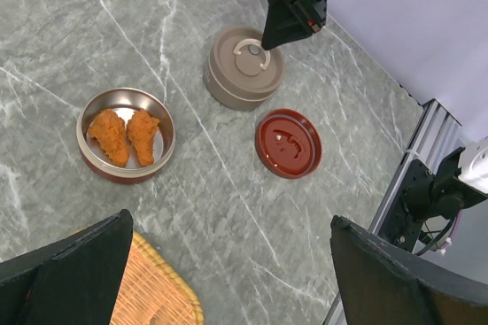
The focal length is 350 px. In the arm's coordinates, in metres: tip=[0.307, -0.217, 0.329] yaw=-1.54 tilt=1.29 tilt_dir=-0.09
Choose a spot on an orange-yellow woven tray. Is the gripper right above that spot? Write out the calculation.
Orange-yellow woven tray: pixel (151, 287)
Going straight down, the gripper lands at: (141, 282)
Offset right in the picture ≈ 0.013 m
Offset up in the picture ≈ -0.005 m
Picture right, in the arm's axes = (cos(yaw), sin(yaw)) = (cos(-1.54), sin(-1.54)) = (0.031, -1.000)
Picture up, in the arm's axes = (-sin(yaw), cos(yaw)) = (1.000, 0.031)
Move = offset right × picture right + offset up × picture up = 0.013 × (0.031, -1.000) + (-0.005) × (1.000, 0.031) = (-0.005, -0.013) m
Goal = tip + move = (0.307, -0.217) + (-0.005, -0.013) = (0.302, -0.230) m
Distance to move = √((-0.005)² + (-0.013)²) = 0.014 m
Lined up (within 0.02 m)? 0.014 < 0.02, so yes
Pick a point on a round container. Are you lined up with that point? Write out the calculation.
Round container: pixel (124, 99)
Going straight down, the gripper lands at: (141, 282)
Offset right in the picture ≈ -0.051 m
Offset up in the picture ≈ 0.219 m
Picture right, in the arm's axes = (cos(yaw), sin(yaw)) = (cos(-1.54), sin(-1.54)) = (0.031, -1.000)
Picture up, in the arm's axes = (-sin(yaw), cos(yaw)) = (1.000, 0.031)
Move = offset right × picture right + offset up × picture up = -0.051 × (0.031, -1.000) + 0.219 × (1.000, 0.031) = (0.217, 0.058) m
Goal = tip + move = (0.307, -0.217) + (0.217, 0.058) = (0.524, -0.159) m
Distance to move = √(0.217² + 0.058²) = 0.225 m
Lined up (within 0.02 m)? 0.225 ≥ 0.02, so no
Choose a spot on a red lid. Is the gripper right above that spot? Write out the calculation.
Red lid: pixel (287, 139)
Going straight down, the gripper lands at: (141, 282)
Offset right in the picture ≈ 0.205 m
Offset up in the picture ≈ 0.236 m
Picture right, in the arm's axes = (cos(yaw), sin(yaw)) = (cos(-1.54), sin(-1.54)) = (0.031, -1.000)
Picture up, in the arm's axes = (-sin(yaw), cos(yaw)) = (1.000, 0.031)
Move = offset right × picture right + offset up × picture up = 0.205 × (0.031, -1.000) + 0.236 × (1.000, 0.031) = (0.242, -0.198) m
Goal = tip + move = (0.307, -0.217) + (0.242, -0.198) = (0.549, -0.415) m
Distance to move = √(0.242² + (-0.198)²) = 0.313 m
Lined up (within 0.02 m)? 0.313 ≥ 0.02, so no
